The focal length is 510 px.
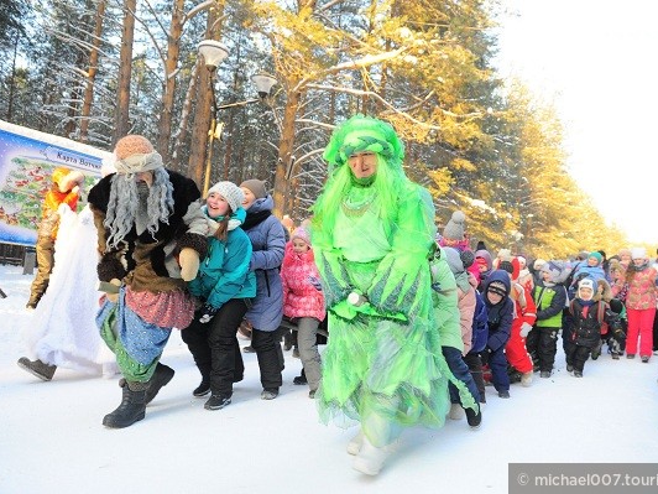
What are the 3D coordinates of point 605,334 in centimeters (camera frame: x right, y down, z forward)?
(425, 135, 771)

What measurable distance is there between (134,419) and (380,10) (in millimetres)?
10139

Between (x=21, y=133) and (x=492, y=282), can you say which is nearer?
(x=492, y=282)

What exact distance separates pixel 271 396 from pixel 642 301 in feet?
20.0

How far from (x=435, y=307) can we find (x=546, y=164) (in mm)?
25201

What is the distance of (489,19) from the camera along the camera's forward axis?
12.1m

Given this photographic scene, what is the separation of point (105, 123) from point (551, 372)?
64.9ft

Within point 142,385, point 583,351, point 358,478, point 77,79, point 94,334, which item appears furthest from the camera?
point 77,79

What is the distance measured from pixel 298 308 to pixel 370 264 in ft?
5.92

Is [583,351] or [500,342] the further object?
[583,351]

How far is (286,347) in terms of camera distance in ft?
22.1

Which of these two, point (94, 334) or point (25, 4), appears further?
point (25, 4)

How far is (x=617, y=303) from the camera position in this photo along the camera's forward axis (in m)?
7.27

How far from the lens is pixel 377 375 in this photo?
8.52 ft

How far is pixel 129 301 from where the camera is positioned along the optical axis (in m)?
3.16

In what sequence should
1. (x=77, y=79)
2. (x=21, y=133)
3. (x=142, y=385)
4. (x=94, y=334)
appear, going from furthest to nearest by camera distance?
(x=77, y=79), (x=21, y=133), (x=94, y=334), (x=142, y=385)

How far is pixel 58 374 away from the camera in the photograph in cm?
447

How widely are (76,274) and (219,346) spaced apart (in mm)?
1738

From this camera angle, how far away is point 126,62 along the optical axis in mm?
11829

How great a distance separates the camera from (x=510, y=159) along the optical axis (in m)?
19.9

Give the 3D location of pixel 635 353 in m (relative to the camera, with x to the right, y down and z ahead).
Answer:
(4.67, 1.62, 7.63)

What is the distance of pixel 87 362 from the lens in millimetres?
4431

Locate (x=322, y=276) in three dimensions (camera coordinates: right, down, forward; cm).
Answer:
(-4, 17, 285)
